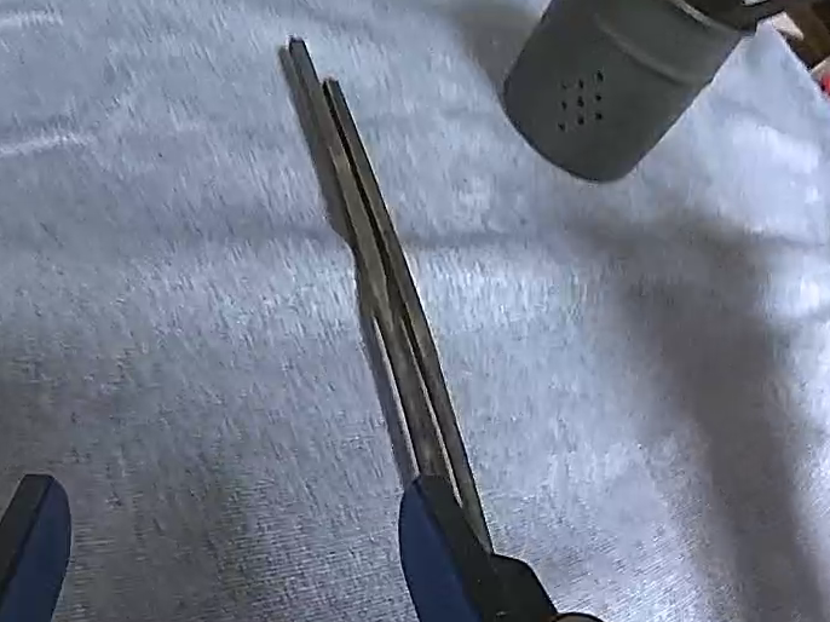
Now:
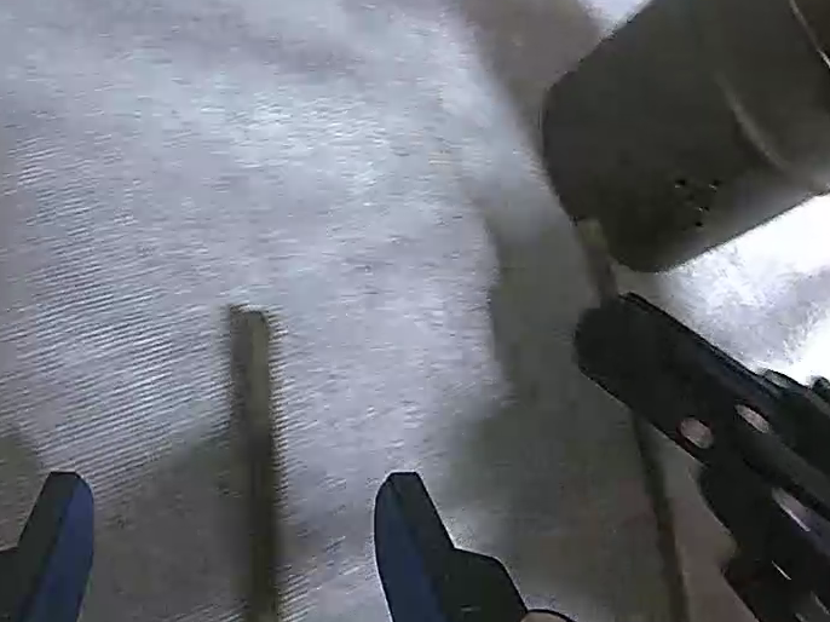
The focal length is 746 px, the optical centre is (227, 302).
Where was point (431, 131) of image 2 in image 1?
[421, 73]
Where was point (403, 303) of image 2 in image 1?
[389, 147]
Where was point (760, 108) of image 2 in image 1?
[615, 13]
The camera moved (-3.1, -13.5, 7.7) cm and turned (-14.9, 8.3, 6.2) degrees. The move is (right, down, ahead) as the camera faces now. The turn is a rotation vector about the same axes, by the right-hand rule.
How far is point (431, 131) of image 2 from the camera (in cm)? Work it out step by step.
Match in image 1: (421, 73)
Lens distortion: too large to triangulate
Depth by eye ≈ 20.5 cm
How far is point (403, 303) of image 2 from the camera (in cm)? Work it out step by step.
Match in image 1: (389, 147)
Lens distortion: small
With the camera's turn undone = (389, 147) rotated by (14.9, -8.3, -6.2) degrees = (258, -79)
Parallax in y = -79 − 303 = -382 px
Pixels from centre = -79 − 302 = -381 px
Depth = (focal length × move down − pixels from centre × move ahead) ÷ parallax = (746 × (-13.5) − (-381) × 7.7) ÷ (-382) = (-10071 − (-2933.7)) ÷ (-382) = -7137.3 ÷ (-382) = 18.7 cm
